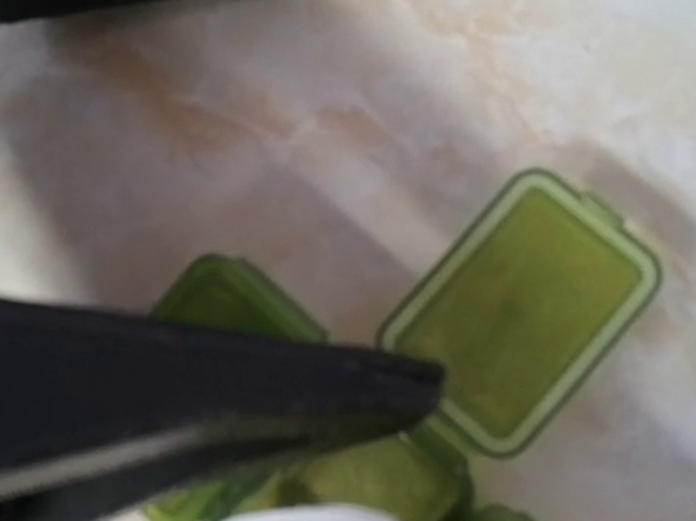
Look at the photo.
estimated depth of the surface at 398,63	151 mm.
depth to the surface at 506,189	124 mm.
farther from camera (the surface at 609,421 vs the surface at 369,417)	The surface at 609,421.
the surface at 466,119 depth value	146 mm.
